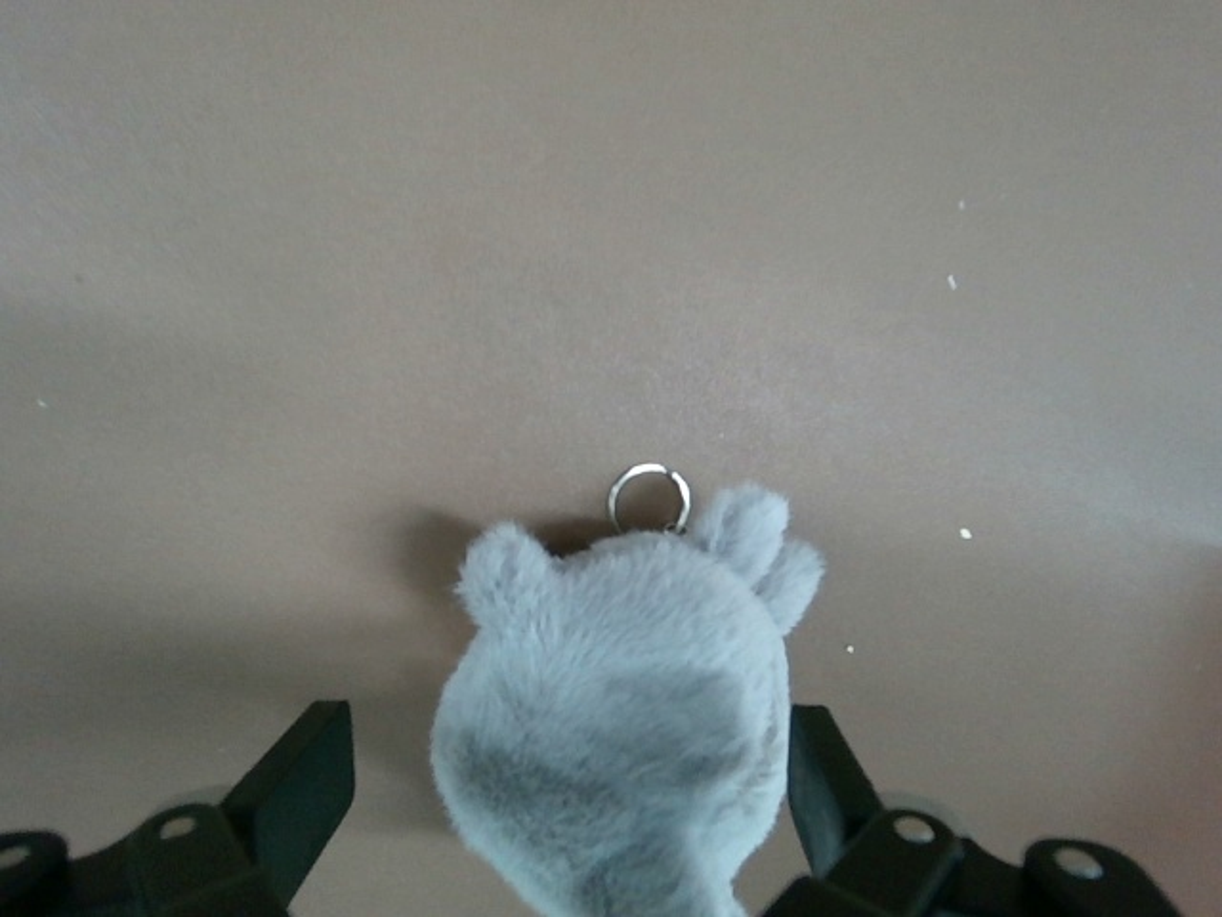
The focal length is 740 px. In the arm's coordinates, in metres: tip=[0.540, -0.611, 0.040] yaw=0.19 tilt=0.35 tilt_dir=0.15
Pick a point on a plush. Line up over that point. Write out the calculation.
Plush: at (613, 725)
Spot straight below the gripper: (570, 746)
Gap right in the image: about 0.005 m
Gap up in the image: about 0.010 m
Image right, in the arm's axes = (cos(yaw), sin(yaw)) = (cos(0.19), sin(0.19)) = (0.982, 0.189)
Image up, in the arm's axes = (-sin(yaw), cos(yaw)) = (-0.189, 0.982)
Move = gap right * image right + gap up * image up = 0.005 * (0.982, 0.189) + 0.010 * (-0.189, 0.982) = (0.003, 0.011) m
Goal = tip + move = (0.540, -0.611) + (0.003, 0.011) = (0.543, -0.600) m
Length of the move = sqrt(0.003^2 + 0.011^2) = 0.011 m
Lined up before the move (within 0.02 m)? 0.011 < 0.02, so yes
